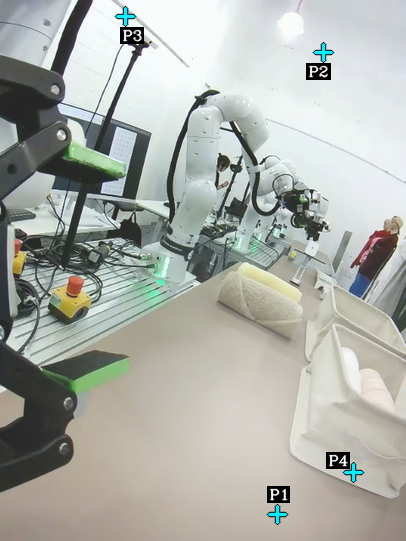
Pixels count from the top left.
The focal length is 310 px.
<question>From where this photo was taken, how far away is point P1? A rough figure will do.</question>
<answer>approx. 261 mm</answer>
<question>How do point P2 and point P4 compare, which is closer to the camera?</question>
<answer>point P4</answer>
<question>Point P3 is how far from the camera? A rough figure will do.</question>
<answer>approx. 2162 mm</answer>
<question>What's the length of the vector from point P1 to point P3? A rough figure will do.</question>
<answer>approx. 3393 mm</answer>
